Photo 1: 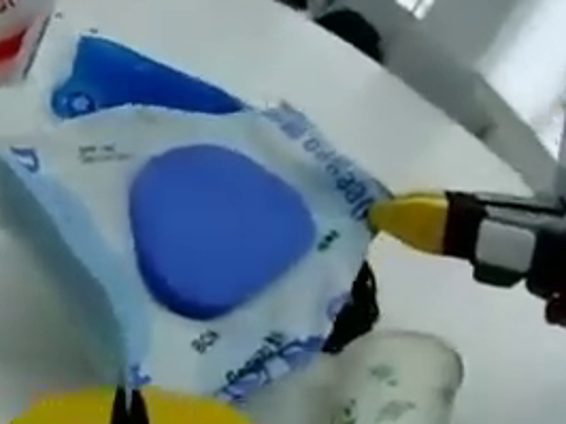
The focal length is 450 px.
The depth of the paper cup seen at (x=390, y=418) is 17.7 centimetres.
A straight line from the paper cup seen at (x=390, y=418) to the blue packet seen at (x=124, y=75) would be 25.1 centimetres long.
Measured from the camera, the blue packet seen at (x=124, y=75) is 27.1 centimetres away.
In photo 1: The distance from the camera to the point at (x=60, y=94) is 24.9 centimetres.
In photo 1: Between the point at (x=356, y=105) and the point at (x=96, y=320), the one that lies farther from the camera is the point at (x=356, y=105).
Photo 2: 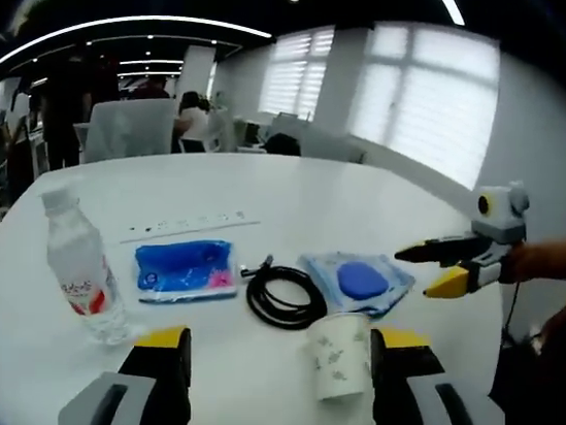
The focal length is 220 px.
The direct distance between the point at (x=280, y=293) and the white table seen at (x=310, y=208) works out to 28.1 centimetres.
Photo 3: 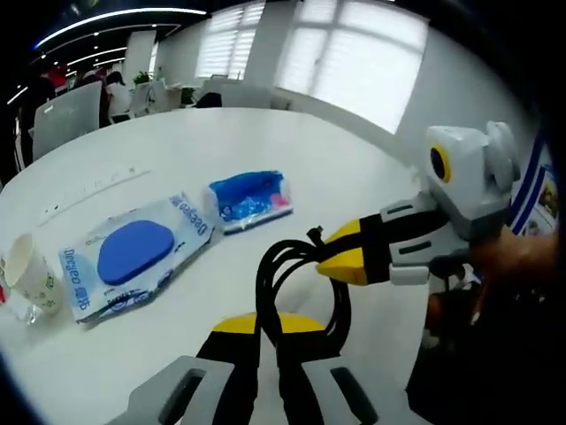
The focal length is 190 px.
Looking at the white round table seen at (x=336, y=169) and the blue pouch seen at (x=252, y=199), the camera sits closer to the blue pouch.
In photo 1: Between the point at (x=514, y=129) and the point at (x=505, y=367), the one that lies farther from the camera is the point at (x=514, y=129).
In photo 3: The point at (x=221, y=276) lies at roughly 19.6 centimetres from the camera.
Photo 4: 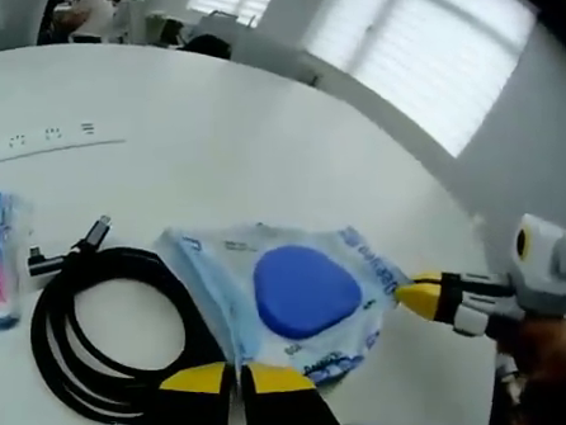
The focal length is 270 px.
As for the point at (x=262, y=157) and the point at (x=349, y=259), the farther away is the point at (x=262, y=157).
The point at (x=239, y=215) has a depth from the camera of 23.8 centimetres.
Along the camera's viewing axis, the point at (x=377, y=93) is 195.9 centimetres out.
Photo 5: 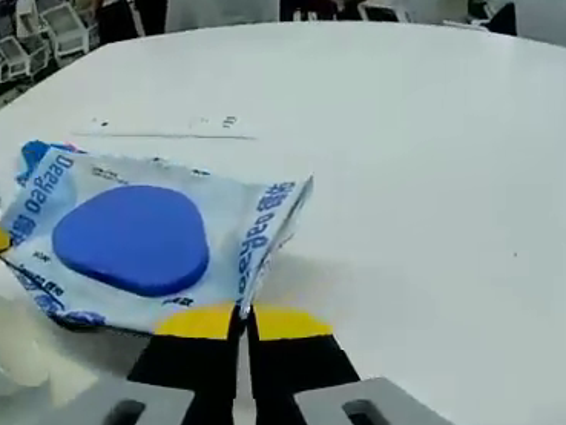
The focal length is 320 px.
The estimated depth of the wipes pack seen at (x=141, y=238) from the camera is 17.6 centimetres.
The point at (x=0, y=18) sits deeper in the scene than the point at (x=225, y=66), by 258.7 centimetres.
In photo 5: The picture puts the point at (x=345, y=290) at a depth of 22.0 centimetres.
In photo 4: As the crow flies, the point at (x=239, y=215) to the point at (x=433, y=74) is 212.7 centimetres.
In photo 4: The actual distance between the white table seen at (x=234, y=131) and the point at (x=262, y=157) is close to 6.3 centimetres.
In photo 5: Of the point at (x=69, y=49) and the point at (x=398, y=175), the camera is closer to the point at (x=398, y=175).
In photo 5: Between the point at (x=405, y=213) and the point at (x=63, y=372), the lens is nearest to the point at (x=63, y=372).
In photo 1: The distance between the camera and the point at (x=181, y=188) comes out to 16.9 centimetres.
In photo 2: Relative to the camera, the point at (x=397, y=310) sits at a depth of 27.4 centimetres.
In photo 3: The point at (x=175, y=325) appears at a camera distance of 14.5 centimetres.
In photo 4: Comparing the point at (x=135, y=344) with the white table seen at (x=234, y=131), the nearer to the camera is the point at (x=135, y=344).
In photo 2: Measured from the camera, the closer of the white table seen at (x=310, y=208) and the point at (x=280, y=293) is the point at (x=280, y=293).
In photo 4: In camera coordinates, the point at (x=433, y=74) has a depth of 162.5 centimetres.
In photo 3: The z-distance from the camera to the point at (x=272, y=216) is 27.6 centimetres.
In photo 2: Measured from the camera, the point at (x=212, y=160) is 78.2 centimetres away.
